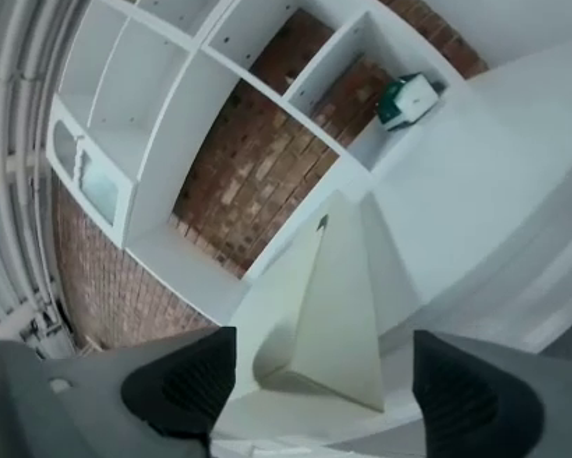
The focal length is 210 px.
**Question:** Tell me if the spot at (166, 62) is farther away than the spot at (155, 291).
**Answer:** no

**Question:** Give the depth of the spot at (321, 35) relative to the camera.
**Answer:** about 22 inches

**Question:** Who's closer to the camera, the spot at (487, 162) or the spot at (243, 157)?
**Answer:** the spot at (487, 162)

